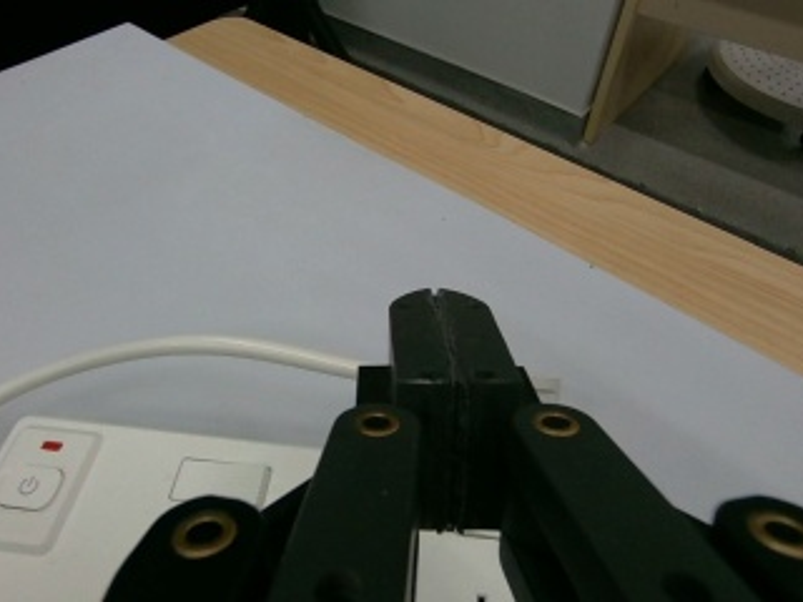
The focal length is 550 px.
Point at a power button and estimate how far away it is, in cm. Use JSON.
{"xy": [28, 485], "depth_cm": 16.9}
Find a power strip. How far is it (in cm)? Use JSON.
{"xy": [84, 482], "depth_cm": 17.2}
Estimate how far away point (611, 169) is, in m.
1.326
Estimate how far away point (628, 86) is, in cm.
140.0
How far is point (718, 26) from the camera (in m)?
1.083
